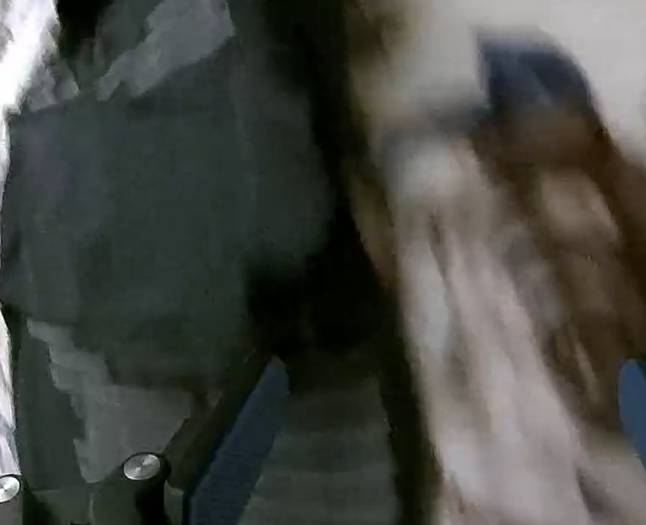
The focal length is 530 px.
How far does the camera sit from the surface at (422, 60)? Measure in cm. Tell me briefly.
The range from the camera to the surface at (422, 60) is 21.8 cm.
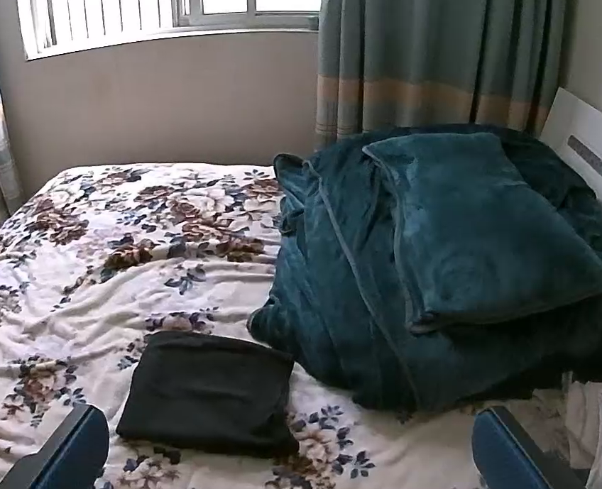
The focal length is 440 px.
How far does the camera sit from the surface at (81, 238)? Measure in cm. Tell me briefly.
The range from the camera to the surface at (81, 238) is 119.3 cm.
